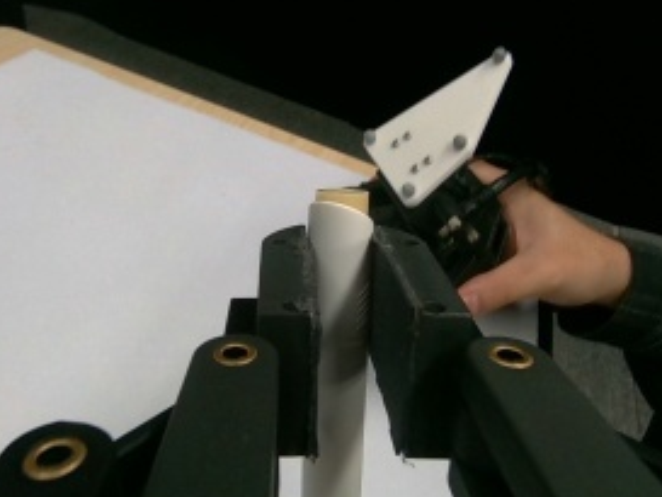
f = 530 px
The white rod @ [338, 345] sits 101 mm from the camera.
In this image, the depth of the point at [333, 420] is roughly 98 mm.
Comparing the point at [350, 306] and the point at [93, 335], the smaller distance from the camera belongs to the point at [350, 306].
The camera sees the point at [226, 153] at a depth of 439 mm.
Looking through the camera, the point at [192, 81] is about 1520 mm away.
